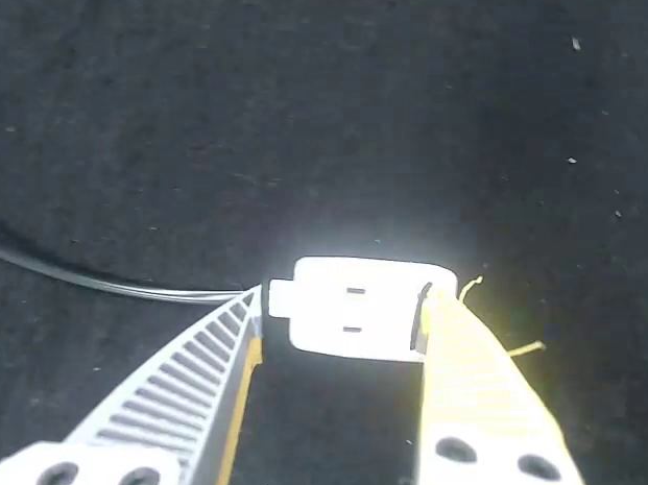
What's the distance between the surface at (63, 336) and the surface at (196, 108)?
[A] 24.8 cm [B] 42.1 cm [C] 8.6 cm [D] 14.6 cm
[C] 8.6 cm
With the surface at (243, 346) as zero, what's the depth of the surface at (566, 272)?
[A] 10.1 cm [B] 6.8 cm
[B] 6.8 cm
What distance is the surface at (63, 336) from the camera at?
[A] 15.4 cm [B] 10.3 cm
[A] 15.4 cm
Please determine how far apart the surface at (566, 272) and the surface at (243, 346) are.
[A] 6.6 cm [B] 12.7 cm
[B] 12.7 cm
If I'm looking through this camera, how far away is the surface at (71, 356)?
[A] 15.4 cm [B] 31.4 cm
[A] 15.4 cm
The surface at (293, 62) from the surface at (71, 356), distance?
[A] 12.2 cm [B] 24.1 cm [C] 6.2 cm [D] 3.2 cm
[A] 12.2 cm
How far into the scene is the surface at (375, 165), counting from the camera?
[A] 10.6 cm [B] 16.7 cm [C] 41.7 cm [D] 26.4 cm
[B] 16.7 cm
